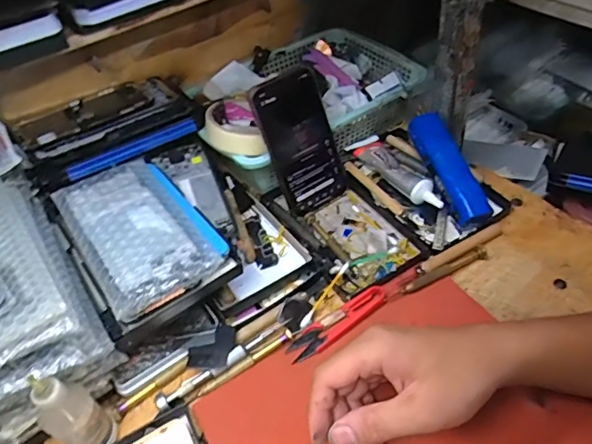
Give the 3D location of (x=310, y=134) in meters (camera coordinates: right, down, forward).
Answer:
(0.016, -0.092, 0.514)

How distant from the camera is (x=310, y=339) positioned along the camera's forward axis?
0.441m

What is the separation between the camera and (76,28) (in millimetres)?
453

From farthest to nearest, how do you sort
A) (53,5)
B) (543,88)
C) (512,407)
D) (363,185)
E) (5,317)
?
(543,88) > (363,185) > (53,5) > (512,407) > (5,317)

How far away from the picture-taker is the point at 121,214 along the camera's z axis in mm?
444

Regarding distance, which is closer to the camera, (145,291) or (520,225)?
(145,291)

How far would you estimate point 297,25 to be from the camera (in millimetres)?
638

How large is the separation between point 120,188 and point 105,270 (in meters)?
0.097

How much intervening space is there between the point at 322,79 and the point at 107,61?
0.256 m

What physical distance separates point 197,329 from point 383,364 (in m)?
0.191

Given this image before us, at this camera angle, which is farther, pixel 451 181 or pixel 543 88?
pixel 543 88

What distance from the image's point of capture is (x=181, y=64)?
0.589 m

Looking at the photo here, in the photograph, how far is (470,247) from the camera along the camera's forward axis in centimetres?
47.8

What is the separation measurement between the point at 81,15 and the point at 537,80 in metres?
0.686

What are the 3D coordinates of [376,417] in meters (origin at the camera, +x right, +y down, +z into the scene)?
(0.051, 0.124, 0.321)

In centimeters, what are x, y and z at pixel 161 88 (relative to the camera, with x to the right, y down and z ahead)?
(-15.3, -15.1, 56.0)

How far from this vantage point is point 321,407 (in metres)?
0.336

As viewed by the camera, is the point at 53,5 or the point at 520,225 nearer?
the point at 53,5

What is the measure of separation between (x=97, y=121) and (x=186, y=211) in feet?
0.490

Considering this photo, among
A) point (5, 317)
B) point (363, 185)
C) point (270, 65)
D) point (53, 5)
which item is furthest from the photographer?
point (270, 65)

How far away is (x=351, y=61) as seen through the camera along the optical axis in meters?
0.645

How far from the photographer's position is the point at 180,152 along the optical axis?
1.843 feet

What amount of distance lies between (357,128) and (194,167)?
19.5 centimetres
